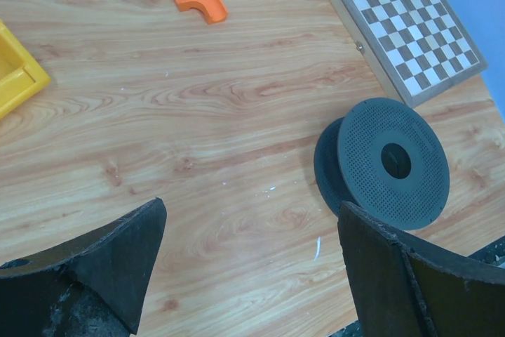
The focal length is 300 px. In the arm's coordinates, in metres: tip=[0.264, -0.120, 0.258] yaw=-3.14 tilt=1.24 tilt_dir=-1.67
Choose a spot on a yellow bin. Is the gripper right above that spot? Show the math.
Yellow bin: pixel (19, 76)
Where the gripper would land: (190, 248)
Gap right in the image ≈ -0.204 m
Gap up in the image ≈ 0.167 m
Image right, in the arm's axes = (cos(yaw), sin(yaw)) = (cos(-3.14), sin(-3.14)) = (-1.000, -0.002)
Image up, in the arm's axes = (-sin(yaw), cos(yaw)) = (0.002, -1.000)
Move = gap right · image right + gap up · image up = -0.204 · (-1.000, -0.002) + 0.167 · (0.002, -1.000) = (0.204, -0.167) m
New position = tip + move = (0.264, -0.120) + (0.204, -0.167) = (0.468, -0.287) m
Distance to move = √(0.204² + (-0.167)²) = 0.264 m
Lined up (within 0.02 m)? 0.264 ≥ 0.02, so no
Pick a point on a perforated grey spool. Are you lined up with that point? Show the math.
Perforated grey spool: pixel (401, 193)
Where the gripper would land: (190, 248)
Gap right in the image ≈ 0.276 m
Gap up in the image ≈ 0.079 m
Image right, in the arm's axes = (cos(yaw), sin(yaw)) = (cos(-3.14), sin(-3.14)) = (-1.000, -0.002)
Image up, in the arm's axes = (-sin(yaw), cos(yaw)) = (0.002, -1.000)
Move = gap right · image right + gap up · image up = 0.276 · (-1.000, -0.002) + 0.079 · (0.002, -1.000) = (-0.276, -0.080) m
New position = tip + move = (0.264, -0.120) + (-0.276, -0.080) = (-0.012, -0.200) m
Distance to move = √((-0.276)² + (-0.080)²) = 0.287 m
Lined up (within 0.02 m)? 0.287 ≥ 0.02, so no
